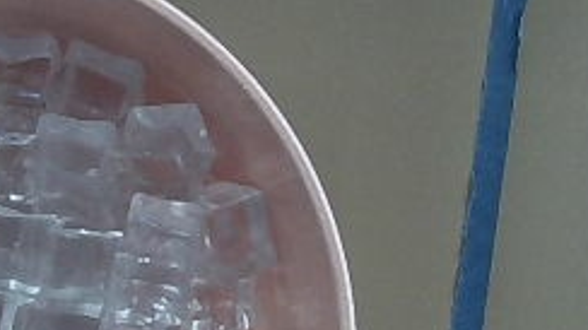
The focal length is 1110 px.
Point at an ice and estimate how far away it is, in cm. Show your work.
Pixel: (95, 85)
Edge pixels: (59, 73), (139, 103)
Size in pixels = sqrt((139 - 59)^2 + (103 - 73)^2) = 85 px
Physical size: about 2.5 cm
Distance = focal length * physical size / size in pixels = 1110 * 2.5 / 85 = 32.6 cm
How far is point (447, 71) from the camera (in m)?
0.359
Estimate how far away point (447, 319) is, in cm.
36.3
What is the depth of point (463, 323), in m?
0.362
